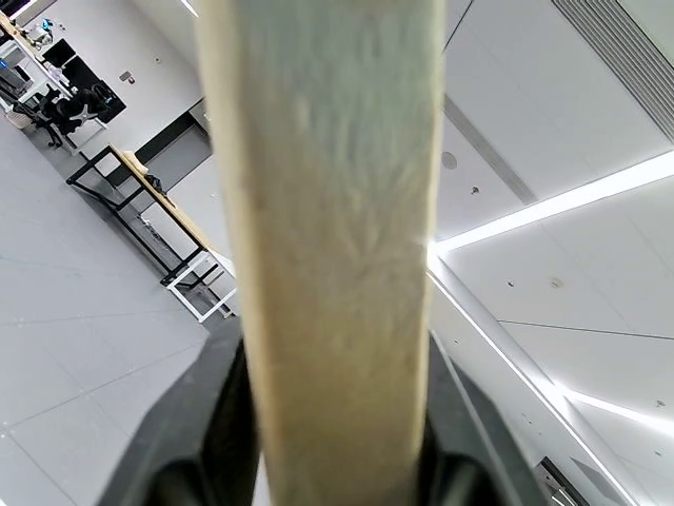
Query: Checking: how far is the surface at (399, 117) from the surface at (202, 362) in centimeters? Round it.
Result: 6 cm.
Query: Depth check: which is nearer the camera, the surface at (214, 335) or the surface at (312, 220)?
Result: The surface at (312, 220).
Query: Which has the lower depth value, the surface at (637, 44) or the surface at (399, 117)?
Result: The surface at (399, 117).
Query: What's the camera's distance to the long wooden leg located at (328, 210) in centimeters? Round it.
Result: 5 cm.
Query: Under 10 cm from the camera, the surface at (266, 465)? Return a boolean.
Result: True
Query: How far does the surface at (249, 189) lie from the point of view of this shot in centimeters? Round it.
Result: 5 cm.
Query: What is the direct line distance between the surface at (312, 220) and the surface at (249, 189) in centimeters? Round it.
Result: 1 cm.
